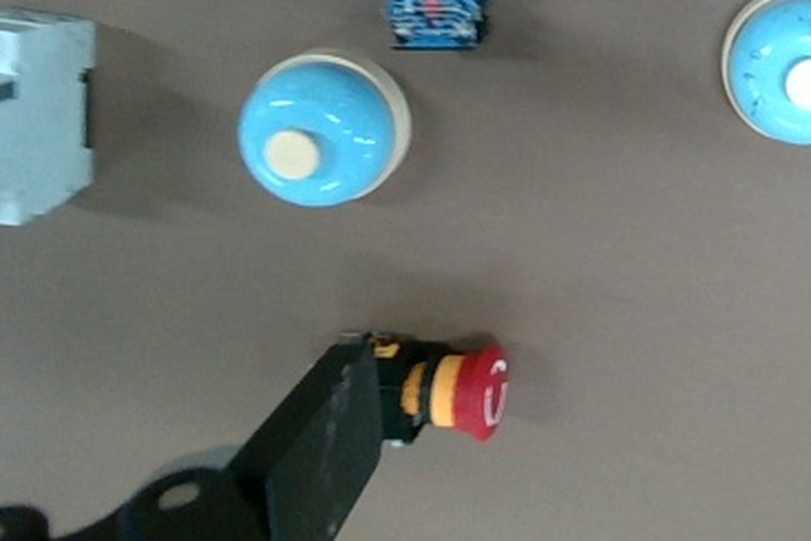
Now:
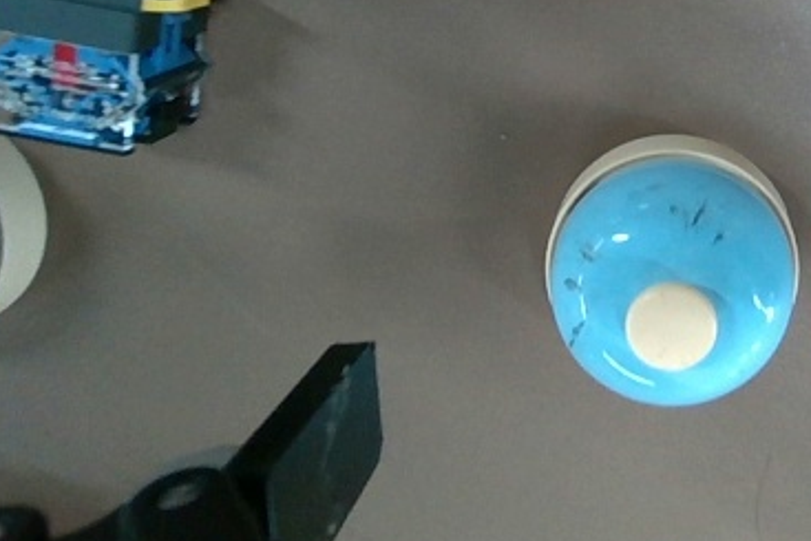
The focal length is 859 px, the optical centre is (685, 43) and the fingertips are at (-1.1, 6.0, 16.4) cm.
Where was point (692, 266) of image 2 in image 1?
out of view
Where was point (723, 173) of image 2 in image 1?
out of view
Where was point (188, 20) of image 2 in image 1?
out of view
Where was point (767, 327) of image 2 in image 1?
out of view
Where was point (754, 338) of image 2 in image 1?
out of view
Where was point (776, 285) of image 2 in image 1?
out of view
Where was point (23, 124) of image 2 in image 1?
[410, 42]
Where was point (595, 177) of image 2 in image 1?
[746, 17]
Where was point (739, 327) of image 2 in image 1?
out of view
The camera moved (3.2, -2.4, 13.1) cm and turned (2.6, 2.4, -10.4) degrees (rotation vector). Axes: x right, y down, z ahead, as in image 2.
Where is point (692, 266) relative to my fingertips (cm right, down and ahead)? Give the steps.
Same point in image 1: out of view, so can't triangulate
Depth by eye: about 18.7 cm
Right of the camera = (x - centre x) * depth / focal length = (692 - 685) * 18.7 / 859 = 0.2 cm
Down from the camera = (y - centre y) * depth / focal length = (266 - 43) * 18.7 / 859 = 4.9 cm
From the fingertips = (right, down, depth) - fingertips = (0.2, 4.9, 18.7) - (-1.1, 6.0, 16.4) = (1.3, -1.1, 2.3) cm
Between the fingers? no
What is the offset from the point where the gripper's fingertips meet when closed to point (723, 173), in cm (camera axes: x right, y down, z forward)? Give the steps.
Same point in image 1: out of view, so can't triangulate
Depth by eye: about 20.5 cm
Right of the camera = (x - centre x) * depth / focal length = (723 - 685) * 20.5 / 859 = 0.9 cm
Down from the camera = (y - centre y) * depth / focal length = (173 - 43) * 20.5 / 859 = 3.1 cm
From the fingertips = (right, down, depth) - fingertips = (0.9, 3.1, 20.5) - (-1.1, 6.0, 16.4) = (2.0, -2.9, 4.1) cm
Between the fingers? no
